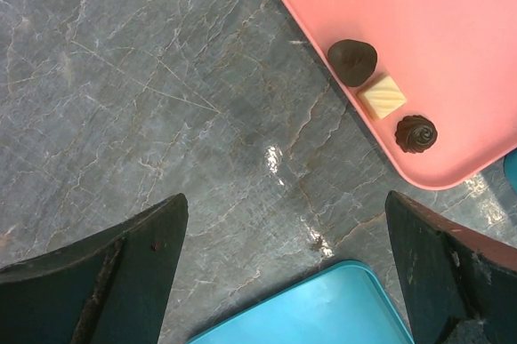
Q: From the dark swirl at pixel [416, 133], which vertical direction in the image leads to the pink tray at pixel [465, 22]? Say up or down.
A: up
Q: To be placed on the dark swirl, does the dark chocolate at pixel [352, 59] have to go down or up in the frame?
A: down
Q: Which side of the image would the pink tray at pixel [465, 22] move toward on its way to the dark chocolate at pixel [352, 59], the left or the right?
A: left
